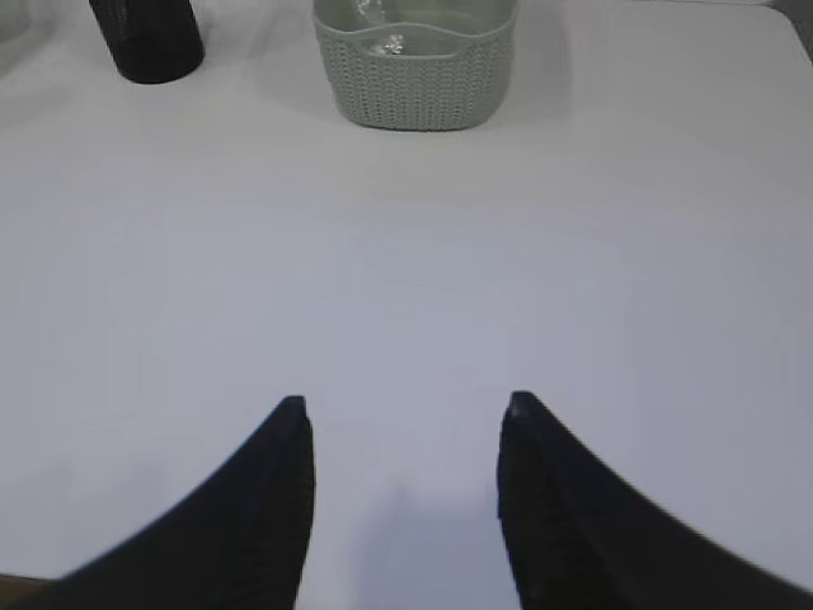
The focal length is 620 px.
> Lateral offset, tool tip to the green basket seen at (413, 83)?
0.6 inches to the right.
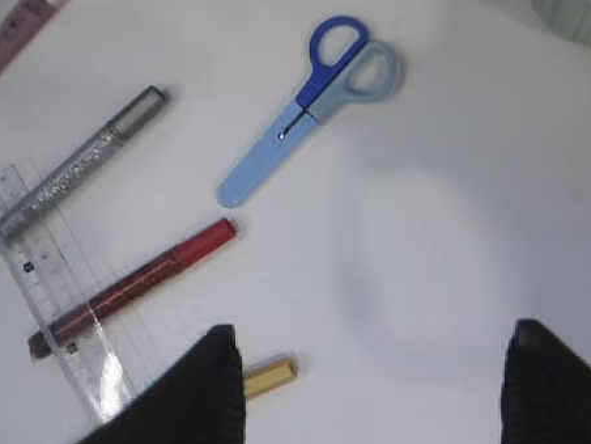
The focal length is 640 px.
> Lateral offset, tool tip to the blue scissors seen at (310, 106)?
1.1 inches to the left.
